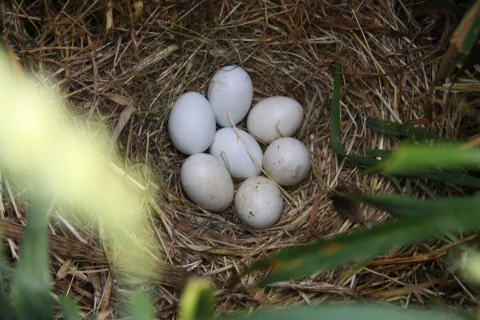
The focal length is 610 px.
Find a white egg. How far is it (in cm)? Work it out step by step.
Location: (191, 123)
Edges: (191, 154), (192, 92)
Size in the image = sqrt((192 - 191)^2 + (154 - 92)^2) = 62 px
Physical size: about 5.6 cm
Depth = focal length * physical size / size in the image = 610 * 5.6 / 62 = 55.1 cm
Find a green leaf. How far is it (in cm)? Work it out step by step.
Location: (336, 113)
Edges: (337, 58), (337, 153)
Size in the image = 153 - 58 = 95 px
Physical size: about 8.3 cm
Depth = focal length * physical size / size in the image = 610 * 8.3 / 95 = 53.3 cm
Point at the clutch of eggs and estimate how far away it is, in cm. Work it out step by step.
Location: (235, 148)
Edges: (208, 87), (277, 220)
Size in the image = sqrt((277 - 208)^2 + (220 - 87)^2) = 150 px
Physical size: about 13.7 cm
Depth = focal length * physical size / size in the image = 610 * 13.7 / 150 = 55.7 cm
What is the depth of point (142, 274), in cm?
47.0
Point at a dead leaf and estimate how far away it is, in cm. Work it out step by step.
Location: (122, 123)
Edges: (110, 152), (131, 102)
Size in the image = sqrt((131 - 110)^2 + (152 - 102)^2) = 54 px
Physical size: about 4.7 cm
Depth = focal length * physical size / size in the image = 610 * 4.7 / 54 = 53.1 cm
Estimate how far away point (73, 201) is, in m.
0.480
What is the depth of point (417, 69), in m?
0.524
